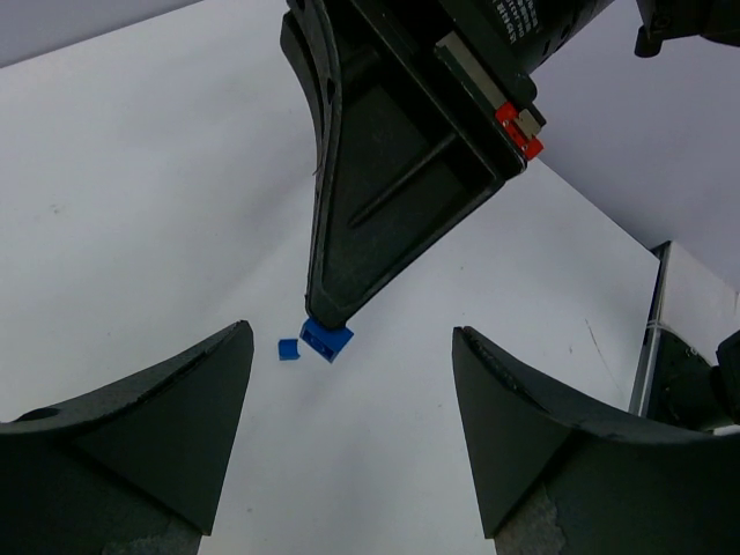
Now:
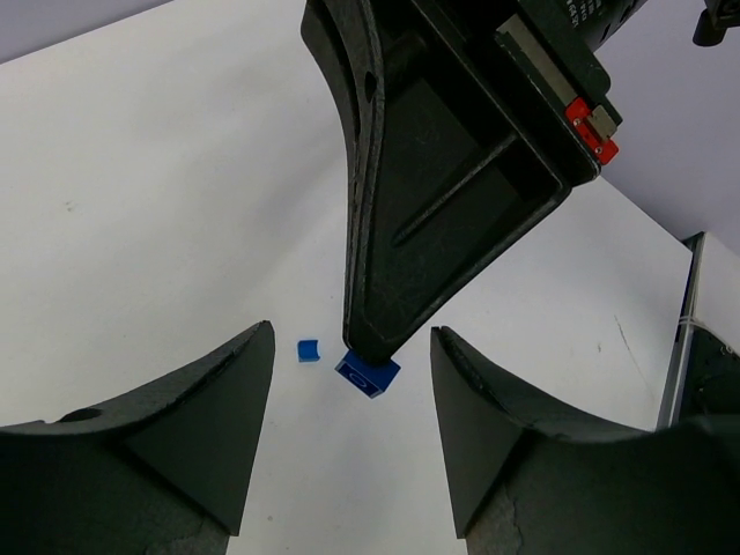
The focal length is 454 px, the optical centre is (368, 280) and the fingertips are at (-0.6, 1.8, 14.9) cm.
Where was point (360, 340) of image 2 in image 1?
[318, 308]
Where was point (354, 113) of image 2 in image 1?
[320, 115]
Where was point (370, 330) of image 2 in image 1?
[327, 299]
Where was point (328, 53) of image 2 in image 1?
[301, 62]
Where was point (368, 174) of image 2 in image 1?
[327, 165]
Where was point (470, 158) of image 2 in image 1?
[419, 154]
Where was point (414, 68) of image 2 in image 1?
[370, 76]
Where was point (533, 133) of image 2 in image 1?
[470, 132]
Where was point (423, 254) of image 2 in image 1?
[376, 236]
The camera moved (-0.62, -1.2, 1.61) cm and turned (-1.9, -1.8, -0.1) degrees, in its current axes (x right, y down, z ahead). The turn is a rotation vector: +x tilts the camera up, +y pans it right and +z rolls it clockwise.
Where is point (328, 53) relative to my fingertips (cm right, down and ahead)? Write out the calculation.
In image 1: (301, 62)
Lens distortion: small
Corrected for the turn = (301, 62) rotated by (1.9, 1.8, 0.1) degrees = (315, 44)
Disparity in x = 315 - 328 = -13 px
Pixels from centre = 315 - 368 = -53 px
Depth = (focal length * move right - pixels from centre * move ahead) / disparity = (454 * (-0.62) - (-53) * 1.61) / (-13) = (-281.48 - (-85.33)) / (-13) = -196.15 / (-13) = 15.1 cm
Right of the camera = (x - centre x) * depth / focal length = (328 - 368) * 15.1 / 454 = -1.3 cm
Down from the camera = (y - centre y) * depth / focal length = (53 - 280) * 15.1 / 454 = -7.5 cm
From the fingertips = (right, down, depth) - fingertips = (-1.3, -7.5, 15.1) - (-0.6, 1.8, 14.9) = (-0.7, -9.3, 0.2) cm
Would the fingertips close on that exact spot? no
